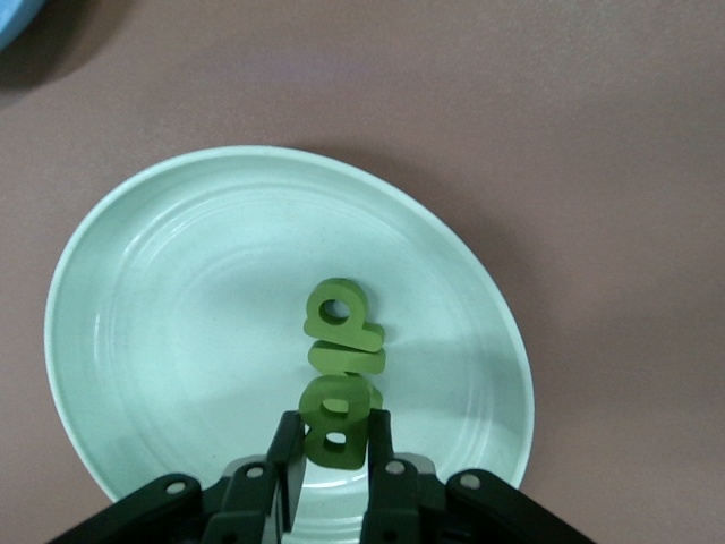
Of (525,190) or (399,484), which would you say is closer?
(399,484)

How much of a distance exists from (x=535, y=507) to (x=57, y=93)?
0.733 ft

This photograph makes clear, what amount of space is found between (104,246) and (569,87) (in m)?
0.180

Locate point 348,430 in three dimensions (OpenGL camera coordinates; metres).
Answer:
(-0.006, -0.056, -0.155)

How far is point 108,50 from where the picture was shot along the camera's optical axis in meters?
0.170

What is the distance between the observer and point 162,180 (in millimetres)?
154

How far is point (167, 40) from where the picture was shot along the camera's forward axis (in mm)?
165

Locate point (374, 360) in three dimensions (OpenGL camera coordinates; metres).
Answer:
(0.004, -0.034, -0.171)

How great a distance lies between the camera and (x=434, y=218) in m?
0.140

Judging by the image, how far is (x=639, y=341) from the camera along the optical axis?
166 millimetres

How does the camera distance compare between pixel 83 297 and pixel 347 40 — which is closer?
pixel 347 40

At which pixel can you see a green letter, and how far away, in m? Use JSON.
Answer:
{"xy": [337, 424], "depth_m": 0.155}

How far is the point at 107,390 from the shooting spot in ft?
0.646

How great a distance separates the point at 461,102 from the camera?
0.505 feet

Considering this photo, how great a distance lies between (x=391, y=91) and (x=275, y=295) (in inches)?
3.59

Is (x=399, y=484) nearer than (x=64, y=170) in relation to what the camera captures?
Yes

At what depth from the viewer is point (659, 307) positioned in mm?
162

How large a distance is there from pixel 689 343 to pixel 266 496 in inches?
6.28
